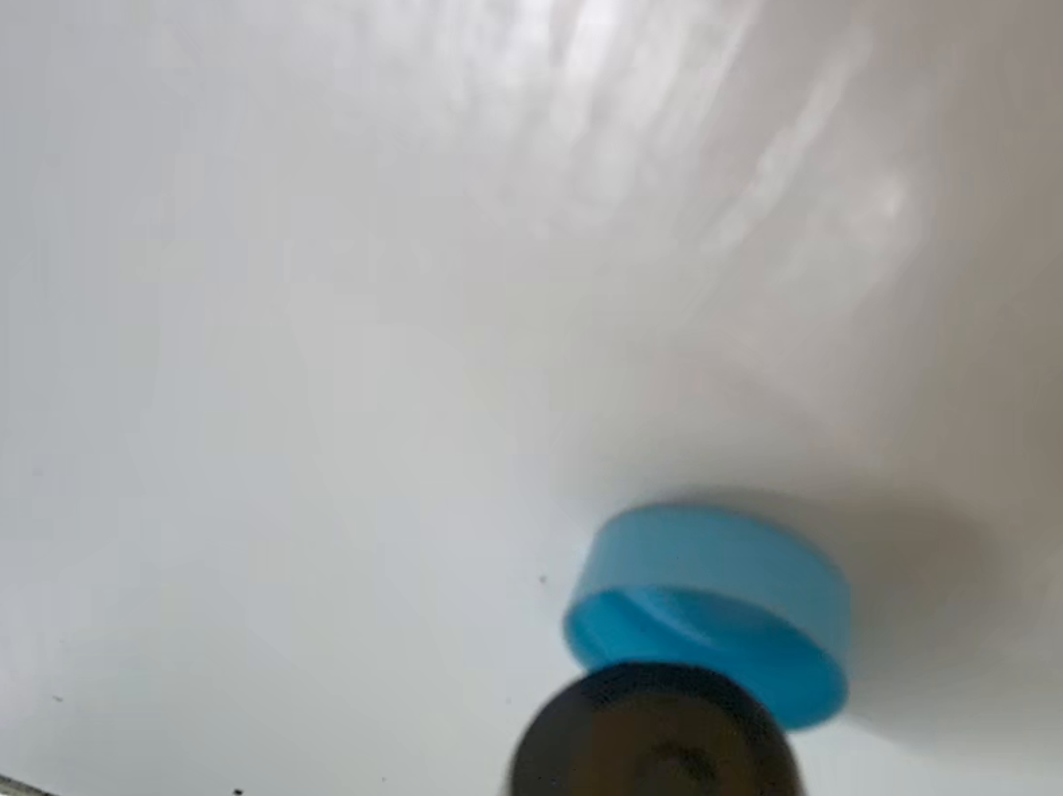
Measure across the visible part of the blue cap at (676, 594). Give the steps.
Real size ~ 2.2 cm
Endpoints: (584, 565), (847, 648)
Size in pixels = sqrt((847 - 584)**2 + (648 - 565)**2) = 276 px
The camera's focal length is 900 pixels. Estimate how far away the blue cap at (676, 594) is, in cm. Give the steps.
Distance from the camera = focal length * real size / size in pixels = 900 * 2.2 / 276 = 7.2 cm
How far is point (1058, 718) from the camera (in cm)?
9.0
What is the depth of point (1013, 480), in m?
0.07
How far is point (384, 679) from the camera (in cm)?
11.5
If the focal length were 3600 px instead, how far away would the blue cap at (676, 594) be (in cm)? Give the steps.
Distance from the camera = focal length * real size / size in pixels = 3600 * 2.2 / 276 = 28.7 cm
